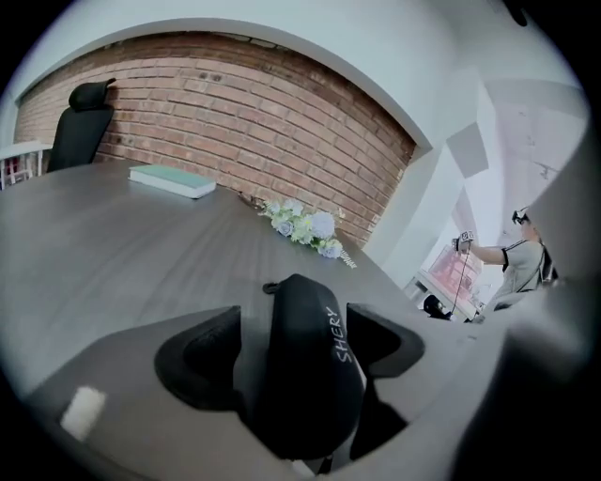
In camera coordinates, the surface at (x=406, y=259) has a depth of 73.2 cm.
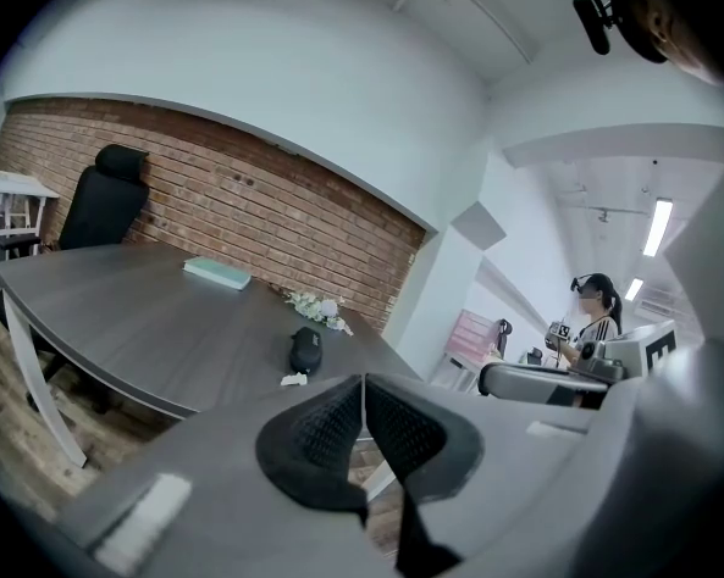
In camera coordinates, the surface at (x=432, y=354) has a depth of 120.6 cm.
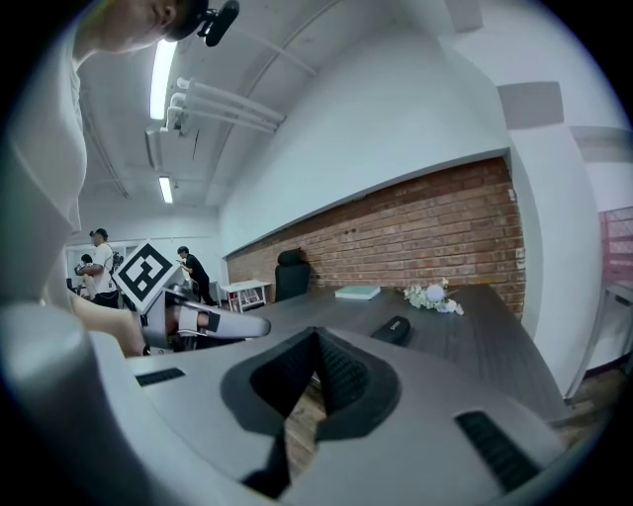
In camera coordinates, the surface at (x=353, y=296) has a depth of 85.1 cm.
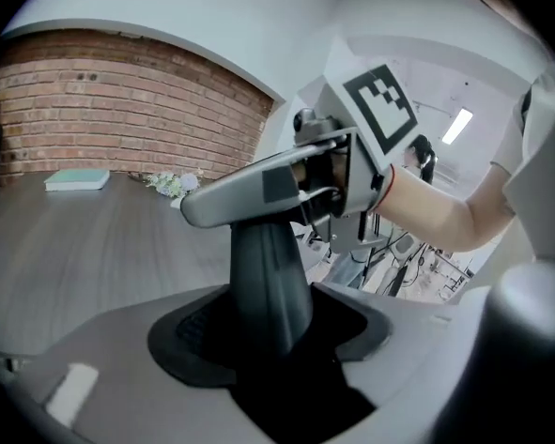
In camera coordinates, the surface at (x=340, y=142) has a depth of 7.7 cm.
